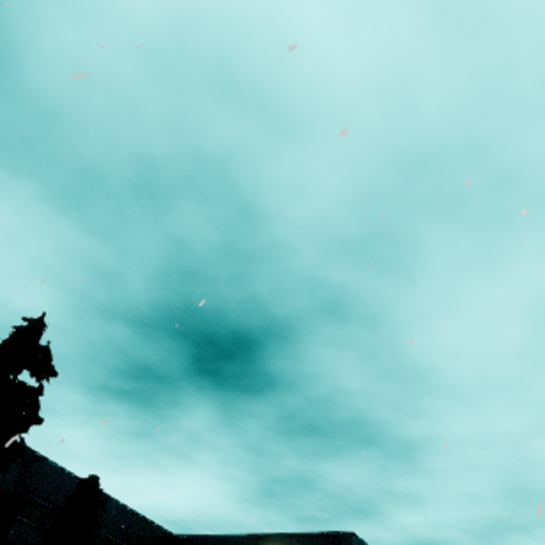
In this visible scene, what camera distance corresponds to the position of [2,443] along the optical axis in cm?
1991

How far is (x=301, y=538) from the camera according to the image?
38160 mm

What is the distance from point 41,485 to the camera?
35.8 m

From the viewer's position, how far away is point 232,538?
4116 centimetres

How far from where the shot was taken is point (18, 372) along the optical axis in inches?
867
